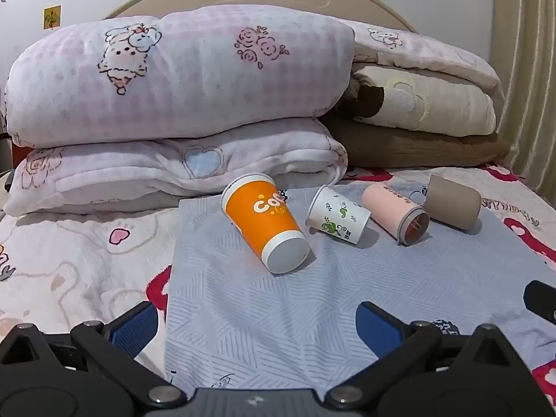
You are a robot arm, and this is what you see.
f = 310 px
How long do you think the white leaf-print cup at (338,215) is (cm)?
8.0 cm
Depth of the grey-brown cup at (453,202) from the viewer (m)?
0.439 m
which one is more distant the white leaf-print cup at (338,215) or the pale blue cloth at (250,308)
the white leaf-print cup
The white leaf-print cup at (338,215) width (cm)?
5.7 cm
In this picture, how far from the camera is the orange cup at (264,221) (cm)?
37.5 cm
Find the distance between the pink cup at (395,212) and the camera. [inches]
16.4 in
